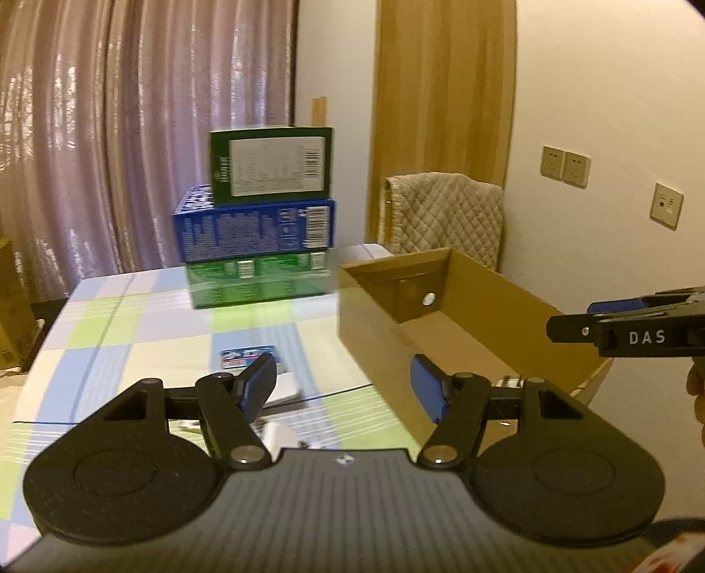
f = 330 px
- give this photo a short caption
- robot gripper facing a cluttered table
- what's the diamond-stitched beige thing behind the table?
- it's a quilted cover over the back of a chair.
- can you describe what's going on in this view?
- a black gripper is in front of a table with a pastel checked cloth, with some small items and an open cardboard box on it. three boxes are stacked toward the back, and there are curtains and a chair with a quilted cover behind. another robot arm reaches in from the right.
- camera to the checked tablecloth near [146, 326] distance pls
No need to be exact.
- Around 20 inches
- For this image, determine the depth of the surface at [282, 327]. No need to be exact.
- Around 21 inches
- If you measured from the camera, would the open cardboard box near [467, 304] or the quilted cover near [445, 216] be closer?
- The open cardboard box
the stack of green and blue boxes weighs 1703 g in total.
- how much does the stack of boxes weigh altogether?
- 1703 g
